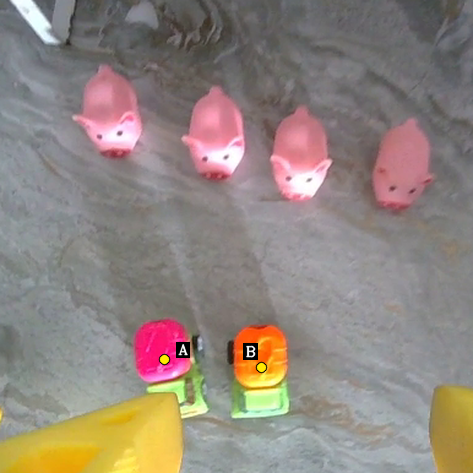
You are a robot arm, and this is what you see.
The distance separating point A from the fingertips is 15.4 centimeters.
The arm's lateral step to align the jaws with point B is 2.0 centimeters left.
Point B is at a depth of 22.9 centimeters.
